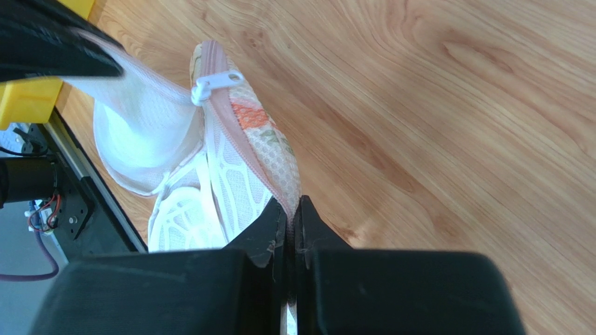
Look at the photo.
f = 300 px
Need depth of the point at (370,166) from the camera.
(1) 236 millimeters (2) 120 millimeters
1
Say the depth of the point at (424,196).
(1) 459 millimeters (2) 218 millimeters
2
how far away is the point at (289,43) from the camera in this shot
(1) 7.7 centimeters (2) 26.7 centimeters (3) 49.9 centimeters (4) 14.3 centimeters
2
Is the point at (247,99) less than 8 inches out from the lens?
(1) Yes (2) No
1
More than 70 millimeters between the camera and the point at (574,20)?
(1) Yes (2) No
1
